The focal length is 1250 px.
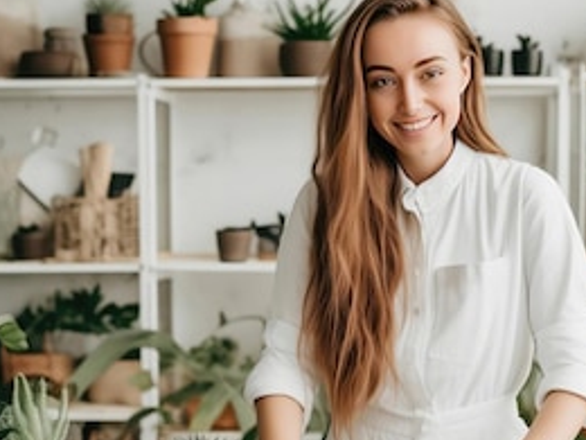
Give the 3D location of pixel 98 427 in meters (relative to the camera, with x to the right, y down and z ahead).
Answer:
(-0.59, 0.63, 3.83)

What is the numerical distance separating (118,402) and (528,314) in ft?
6.63

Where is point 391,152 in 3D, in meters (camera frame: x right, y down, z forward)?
(0.17, -0.11, 2.10)

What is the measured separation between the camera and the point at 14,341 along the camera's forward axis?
2.06 metres

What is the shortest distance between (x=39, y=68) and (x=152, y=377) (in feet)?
3.27

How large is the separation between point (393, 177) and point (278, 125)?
1976 mm

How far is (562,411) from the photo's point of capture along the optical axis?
184 centimetres

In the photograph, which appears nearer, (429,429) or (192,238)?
(429,429)

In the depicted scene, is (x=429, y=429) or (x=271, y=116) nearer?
(x=429, y=429)

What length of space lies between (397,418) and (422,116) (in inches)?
21.8

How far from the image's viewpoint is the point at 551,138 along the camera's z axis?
386cm

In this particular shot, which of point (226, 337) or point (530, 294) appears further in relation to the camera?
point (226, 337)

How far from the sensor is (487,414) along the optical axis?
2.12 metres

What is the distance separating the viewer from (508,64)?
12.6 ft

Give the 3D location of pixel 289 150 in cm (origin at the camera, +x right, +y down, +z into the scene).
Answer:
(-1, -22, 404)

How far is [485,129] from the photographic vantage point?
83.8 inches

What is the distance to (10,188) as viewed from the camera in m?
3.95

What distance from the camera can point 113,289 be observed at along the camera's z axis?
417cm

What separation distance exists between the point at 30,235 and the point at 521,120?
1558mm

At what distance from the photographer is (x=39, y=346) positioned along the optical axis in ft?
13.0

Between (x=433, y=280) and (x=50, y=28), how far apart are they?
7.62 feet
